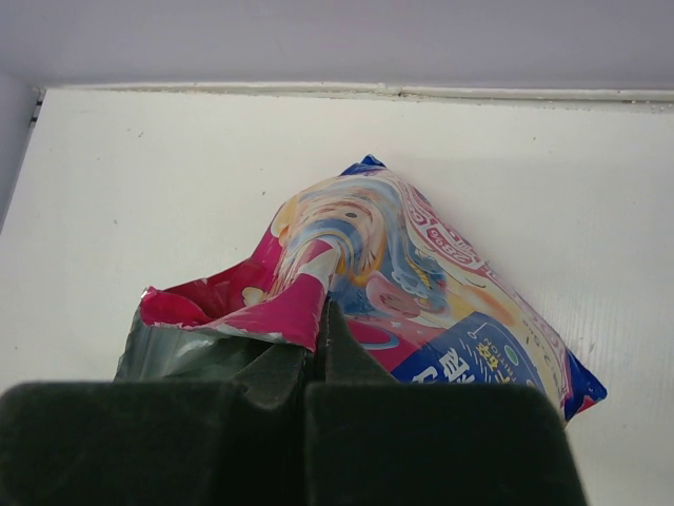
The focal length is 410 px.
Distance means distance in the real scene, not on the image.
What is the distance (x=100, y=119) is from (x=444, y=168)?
532mm

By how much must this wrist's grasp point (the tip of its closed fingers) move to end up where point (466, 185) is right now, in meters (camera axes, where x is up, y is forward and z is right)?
(0.096, 0.301, 0.143)

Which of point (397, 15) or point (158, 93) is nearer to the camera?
point (397, 15)

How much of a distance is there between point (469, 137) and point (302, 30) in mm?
216

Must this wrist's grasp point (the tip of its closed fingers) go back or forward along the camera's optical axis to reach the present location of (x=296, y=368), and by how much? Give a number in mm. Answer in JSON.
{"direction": "back", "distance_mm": 62}

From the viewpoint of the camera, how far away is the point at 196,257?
0.534m

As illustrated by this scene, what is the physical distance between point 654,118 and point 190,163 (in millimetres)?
545

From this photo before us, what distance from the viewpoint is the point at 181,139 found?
581 mm

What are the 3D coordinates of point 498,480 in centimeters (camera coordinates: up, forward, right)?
(-1.6, 2.9, 1.1)

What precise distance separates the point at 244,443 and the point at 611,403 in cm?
43.3

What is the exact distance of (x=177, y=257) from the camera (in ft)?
1.779

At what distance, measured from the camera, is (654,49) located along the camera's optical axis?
374mm

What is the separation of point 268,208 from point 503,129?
289 mm

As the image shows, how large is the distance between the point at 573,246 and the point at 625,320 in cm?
8.2

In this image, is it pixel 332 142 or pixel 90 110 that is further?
pixel 90 110

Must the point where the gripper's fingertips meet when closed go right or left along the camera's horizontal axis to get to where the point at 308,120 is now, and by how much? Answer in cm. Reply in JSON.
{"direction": "left", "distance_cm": 3.5}

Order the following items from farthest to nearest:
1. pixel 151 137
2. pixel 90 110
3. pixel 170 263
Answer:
pixel 90 110
pixel 151 137
pixel 170 263

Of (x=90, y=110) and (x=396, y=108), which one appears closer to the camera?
(x=396, y=108)

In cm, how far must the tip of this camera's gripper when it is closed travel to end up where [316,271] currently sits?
2.3

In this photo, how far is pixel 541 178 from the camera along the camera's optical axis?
428mm

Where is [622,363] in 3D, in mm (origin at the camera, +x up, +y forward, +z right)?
(-99, 375, 260)

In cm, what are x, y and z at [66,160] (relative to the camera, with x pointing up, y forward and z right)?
(14.8, 64.0, -42.7)

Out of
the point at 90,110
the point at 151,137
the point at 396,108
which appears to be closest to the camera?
the point at 396,108

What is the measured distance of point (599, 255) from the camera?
397 mm

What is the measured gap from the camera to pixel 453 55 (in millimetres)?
436

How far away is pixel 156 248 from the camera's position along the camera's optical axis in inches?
21.87

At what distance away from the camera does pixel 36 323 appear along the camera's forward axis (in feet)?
1.947
